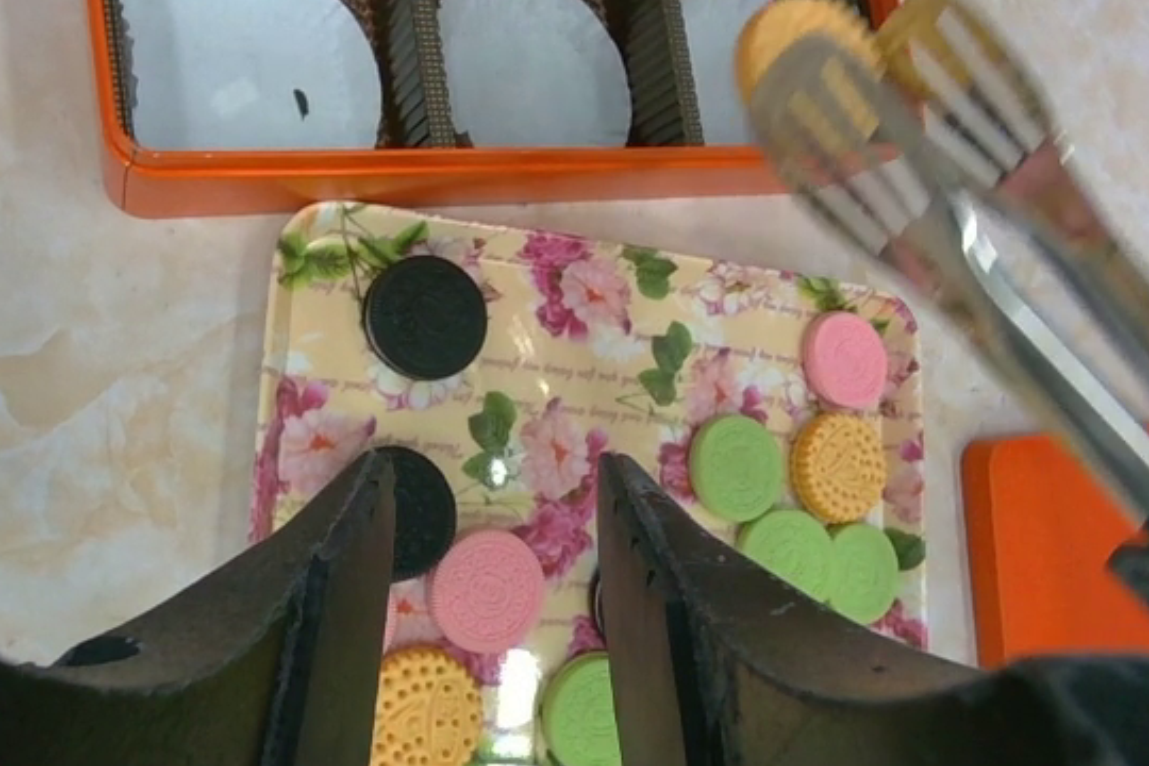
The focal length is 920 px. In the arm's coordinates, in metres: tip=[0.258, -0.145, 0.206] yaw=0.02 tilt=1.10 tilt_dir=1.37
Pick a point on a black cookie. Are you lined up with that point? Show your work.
Black cookie: at (424, 301)
Where the gripper would land if it went straight down: (284, 502)
Error right in the image ≈ 0.045 m
Error up in the image ≈ 0.072 m
Image right, in the arm's axes = (cos(yaw), sin(yaw)) = (cos(0.02), sin(0.02)) = (1.000, 0.020)
Image up, in the arm's axes = (-sin(yaw), cos(yaw)) = (-0.020, 1.000)
Move = error right × image right + error up × image up = 0.045 × (1.000, 0.020) + 0.072 × (-0.020, 1.000) = (0.044, 0.073) m
Target = tip + move = (0.258, -0.145) + (0.044, 0.073) = (0.302, -0.072) m
Length of the move = √(0.044² + 0.073²) = 0.085 m
Lined up (within 0.02 m)? 0.085 ≥ 0.02, so no
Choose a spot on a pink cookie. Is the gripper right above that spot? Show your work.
Pink cookie: at (488, 588)
Where the gripper would land if it went straight down: (284, 502)
Error right in the image ≈ 0.073 m
Error up in the image ≈ -0.031 m
Image right, in the arm's axes = (cos(yaw), sin(yaw)) = (cos(0.02), sin(0.02)) = (1.000, 0.020)
Image up, in the arm's axes = (-sin(yaw), cos(yaw)) = (-0.020, 1.000)
Move = error right × image right + error up × image up = 0.073 × (1.000, 0.020) + (-0.031) × (-0.020, 1.000) = (0.074, -0.030) m
Target = tip + move = (0.258, -0.145) + (0.074, -0.030) = (0.332, -0.175) m
Length of the move = √(0.074² + (-0.030)²) = 0.080 m
Lined up (within 0.02 m)? 0.080 ≥ 0.02, so no
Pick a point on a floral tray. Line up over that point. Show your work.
Floral tray: at (645, 339)
Where the gripper would land if it went straight down: (284, 502)
Error right in the image ≈ 0.146 m
Error up in the image ≈ 0.068 m
Image right, in the arm's axes = (cos(yaw), sin(yaw)) = (cos(0.02), sin(0.02)) = (1.000, 0.020)
Image up, in the arm's axes = (-sin(yaw), cos(yaw)) = (-0.020, 1.000)
Move = error right × image right + error up × image up = 0.146 × (1.000, 0.020) + 0.068 × (-0.020, 1.000) = (0.145, 0.071) m
Target = tip + move = (0.258, -0.145) + (0.145, 0.071) = (0.403, -0.074) m
Length of the move = √(0.145² + 0.071²) = 0.161 m
Lined up to begin with (within 0.02 m)? 0.161 ≥ 0.02, so no
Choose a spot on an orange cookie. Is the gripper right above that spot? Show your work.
Orange cookie: at (430, 715)
Where the gripper would land if it went straight down: (284, 502)
Error right in the image ≈ 0.052 m
Error up in the image ≈ -0.074 m
Image right, in the arm's axes = (cos(yaw), sin(yaw)) = (cos(0.02), sin(0.02)) = (1.000, 0.020)
Image up, in the arm's axes = (-sin(yaw), cos(yaw)) = (-0.020, 1.000)
Move = error right × image right + error up × image up = 0.052 × (1.000, 0.020) + (-0.074) × (-0.020, 1.000) = (0.053, -0.073) m
Target = tip + move = (0.258, -0.145) + (0.053, -0.073) = (0.311, -0.218) m
Length of the move = √(0.053² + (-0.073)²) = 0.090 m
Lined up (within 0.02 m)? 0.090 ≥ 0.02, so no
